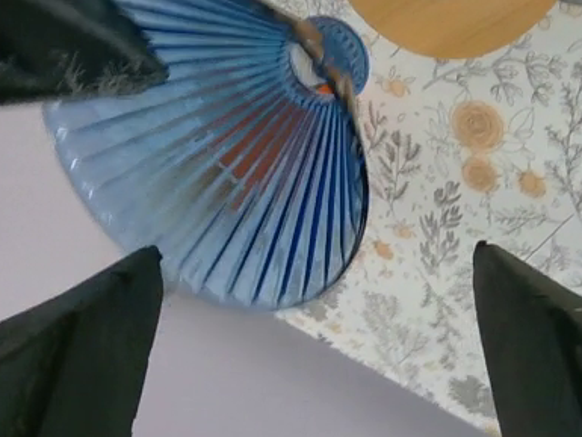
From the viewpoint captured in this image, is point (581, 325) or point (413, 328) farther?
point (413, 328)

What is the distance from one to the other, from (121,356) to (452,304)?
44.7 cm

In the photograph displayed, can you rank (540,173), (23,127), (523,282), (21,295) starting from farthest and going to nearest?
(21,295) → (23,127) → (540,173) → (523,282)

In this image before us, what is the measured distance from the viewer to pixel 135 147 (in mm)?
172

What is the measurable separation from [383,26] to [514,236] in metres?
0.23

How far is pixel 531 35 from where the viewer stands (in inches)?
13.54

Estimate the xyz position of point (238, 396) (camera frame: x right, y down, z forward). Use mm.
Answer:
(-64, 219, 750)

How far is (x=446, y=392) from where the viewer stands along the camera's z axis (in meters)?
0.61

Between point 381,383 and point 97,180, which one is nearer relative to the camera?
point 97,180

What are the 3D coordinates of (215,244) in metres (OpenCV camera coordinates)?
(-0.022, 0.007, 0.177)

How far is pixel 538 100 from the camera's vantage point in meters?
0.36

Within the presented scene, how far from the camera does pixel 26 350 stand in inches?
3.37

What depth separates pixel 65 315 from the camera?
100 millimetres

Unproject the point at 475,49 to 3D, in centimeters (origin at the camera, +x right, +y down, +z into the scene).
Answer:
(8.2, -7.5, 25.5)

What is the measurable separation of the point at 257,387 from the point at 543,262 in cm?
43.2

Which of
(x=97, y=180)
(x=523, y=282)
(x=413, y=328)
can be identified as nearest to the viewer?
(x=523, y=282)

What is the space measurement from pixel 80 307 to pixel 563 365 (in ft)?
0.26

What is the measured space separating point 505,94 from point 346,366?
1.409 feet

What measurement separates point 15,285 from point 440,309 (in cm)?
49.8

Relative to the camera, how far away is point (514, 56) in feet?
1.18

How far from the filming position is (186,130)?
0.569ft

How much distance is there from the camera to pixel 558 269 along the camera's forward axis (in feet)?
1.41

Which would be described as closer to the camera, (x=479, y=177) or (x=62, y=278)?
(x=479, y=177)
